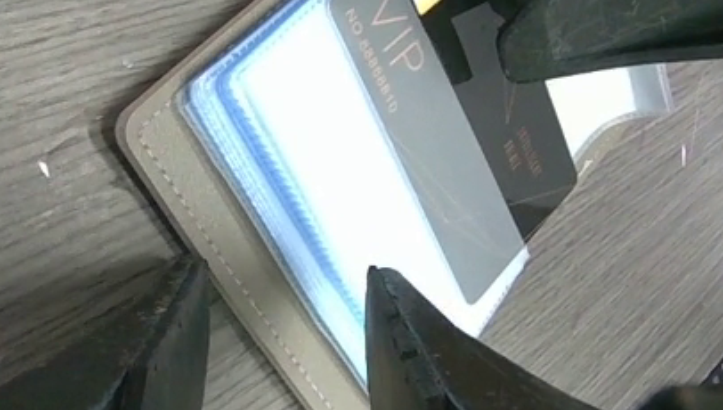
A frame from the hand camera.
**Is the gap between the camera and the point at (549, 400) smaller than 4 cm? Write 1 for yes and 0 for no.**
0

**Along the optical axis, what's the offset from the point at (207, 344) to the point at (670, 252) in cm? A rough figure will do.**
16

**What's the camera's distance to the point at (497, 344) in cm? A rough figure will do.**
22

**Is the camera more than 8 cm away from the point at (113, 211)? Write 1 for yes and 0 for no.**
1

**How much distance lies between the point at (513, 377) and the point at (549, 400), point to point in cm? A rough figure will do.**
1

